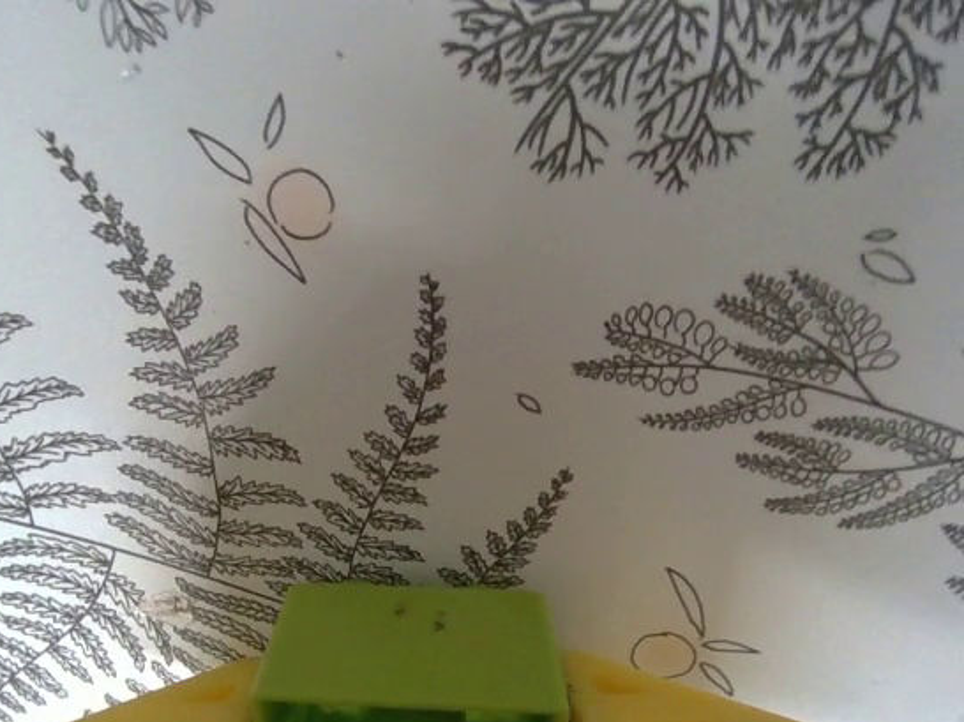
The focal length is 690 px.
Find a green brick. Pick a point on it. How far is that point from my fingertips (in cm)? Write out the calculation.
Where the fingertips would meet: at (413, 685), depth: about 9.3 cm
Green brick: at (412, 705), depth: about 7.3 cm
Forward = object depth - fingertip depth = 7.3 - 9.3 = -2.0 cm
Right of the fingertips: about 0.0 cm
Down from the fingertips: about -0.6 cm
Straight-line distance = sqrt(forward^2 + right^2 + down^2) = sqrt((-2.0)^2 + 0.0^2 + (-0.6)^2) = 2.1 cm
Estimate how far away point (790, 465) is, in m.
0.080
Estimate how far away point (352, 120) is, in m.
0.070
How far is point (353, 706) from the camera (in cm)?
7.8
